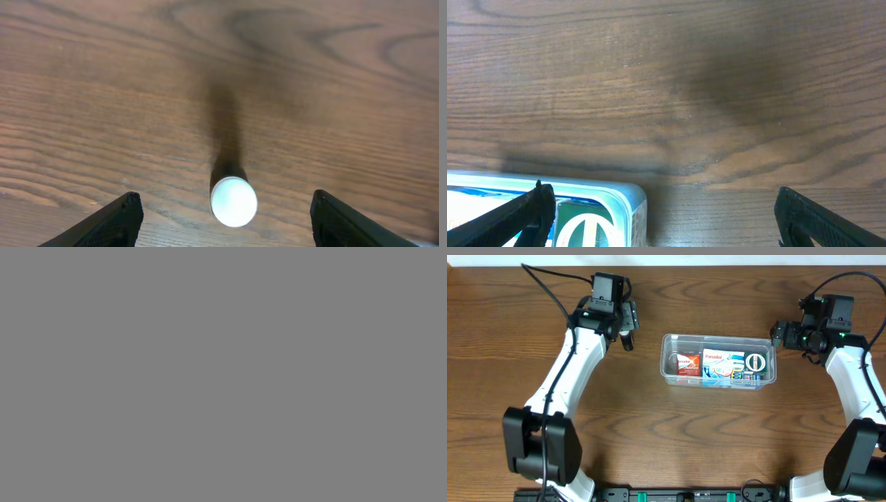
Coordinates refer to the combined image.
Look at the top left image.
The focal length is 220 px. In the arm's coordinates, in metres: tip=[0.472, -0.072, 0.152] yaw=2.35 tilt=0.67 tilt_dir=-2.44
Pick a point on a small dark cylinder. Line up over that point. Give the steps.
Small dark cylinder: pixel (233, 201)
Going straight down, the gripper lands at: (215, 191)
Offset right in the image ≈ 0.012 m
Offset up in the image ≈ -0.005 m
Image right, in the arm's axes = (cos(yaw), sin(yaw)) = (cos(2.35), sin(2.35)) = (-0.703, 0.711)
Image up, in the arm's axes = (-sin(yaw), cos(yaw)) = (-0.711, -0.703)
Move = offset right × image right + offset up × image up = 0.012 × (-0.703, 0.711) + (-0.005) × (-0.711, -0.703) = (-0.005, 0.012) m
Target = tip + move = (0.472, -0.072) + (-0.005, 0.012) = (0.467, -0.060) m
Distance to move = √((-0.005)² + 0.012²) = 0.013 m
Lined up before moving (within 0.02 m)? 0.013 < 0.02, so yes
